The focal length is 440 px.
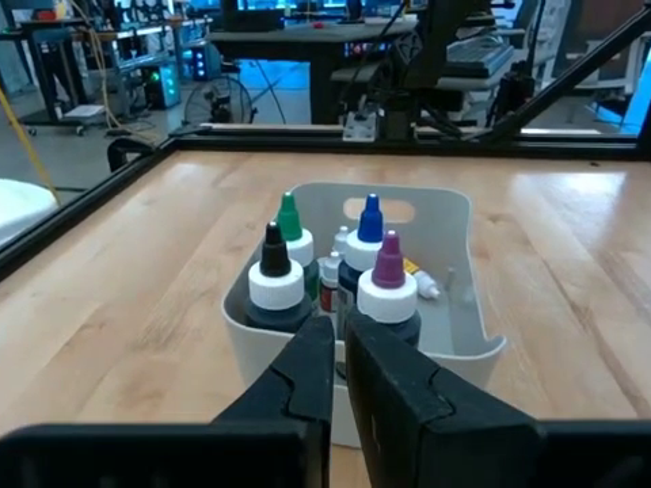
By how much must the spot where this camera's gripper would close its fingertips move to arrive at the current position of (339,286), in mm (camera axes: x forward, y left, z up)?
(147, -6, -5)

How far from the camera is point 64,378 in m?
0.283

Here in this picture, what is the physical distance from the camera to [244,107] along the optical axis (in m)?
3.127

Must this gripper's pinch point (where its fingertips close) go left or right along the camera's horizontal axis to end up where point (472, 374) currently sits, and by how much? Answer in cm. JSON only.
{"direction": "right", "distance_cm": 6.4}

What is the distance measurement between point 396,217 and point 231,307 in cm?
23.6

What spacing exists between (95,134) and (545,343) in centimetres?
381.1

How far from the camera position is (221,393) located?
0.277m

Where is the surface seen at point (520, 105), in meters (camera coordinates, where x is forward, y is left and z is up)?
(0.752, -0.320, 0.230)

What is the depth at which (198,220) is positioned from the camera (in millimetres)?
493

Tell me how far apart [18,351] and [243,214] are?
10.41 inches

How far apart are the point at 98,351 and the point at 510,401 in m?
0.282

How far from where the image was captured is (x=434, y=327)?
335mm

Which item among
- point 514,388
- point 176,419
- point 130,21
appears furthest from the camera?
point 130,21

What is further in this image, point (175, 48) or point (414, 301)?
point (175, 48)

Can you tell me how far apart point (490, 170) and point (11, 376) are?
0.605 metres

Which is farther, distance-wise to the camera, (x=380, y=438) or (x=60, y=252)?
(x=60, y=252)

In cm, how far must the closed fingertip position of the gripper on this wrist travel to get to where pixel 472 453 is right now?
6.4

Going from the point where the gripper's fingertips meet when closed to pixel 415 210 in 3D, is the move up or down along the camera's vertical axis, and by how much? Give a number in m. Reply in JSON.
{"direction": "up", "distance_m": 0.047}

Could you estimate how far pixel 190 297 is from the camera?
0.365 m

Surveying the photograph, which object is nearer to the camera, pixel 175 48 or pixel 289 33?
pixel 289 33

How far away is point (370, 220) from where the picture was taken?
238 mm

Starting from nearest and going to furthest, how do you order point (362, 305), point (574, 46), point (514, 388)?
1. point (362, 305)
2. point (514, 388)
3. point (574, 46)

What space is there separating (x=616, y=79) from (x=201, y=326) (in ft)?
11.080

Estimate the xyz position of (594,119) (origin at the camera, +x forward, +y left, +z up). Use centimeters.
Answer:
(323.8, -189.1, 87.5)

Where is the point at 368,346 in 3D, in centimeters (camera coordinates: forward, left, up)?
(8.6, -0.8, -2.0)

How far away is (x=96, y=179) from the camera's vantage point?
2.618 m

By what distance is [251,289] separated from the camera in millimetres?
215
